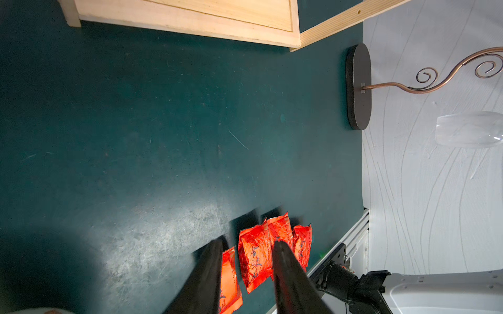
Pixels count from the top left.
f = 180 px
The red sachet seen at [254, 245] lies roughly 18.4 centimeters from the fingertips.
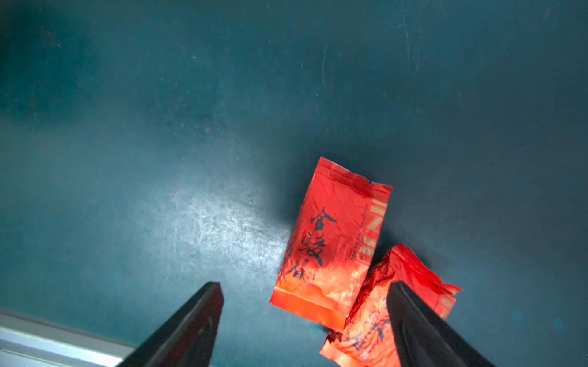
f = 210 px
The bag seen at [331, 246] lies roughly 4.6 centimeters from the fingertips.
